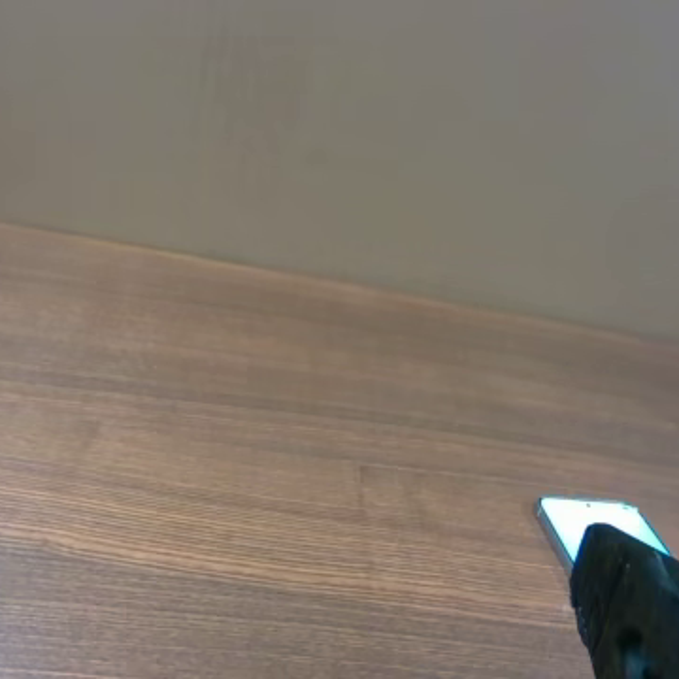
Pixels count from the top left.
Is the phone less than 800mm from the gripper's fingertips?
(a) Yes (b) No
Answer: a
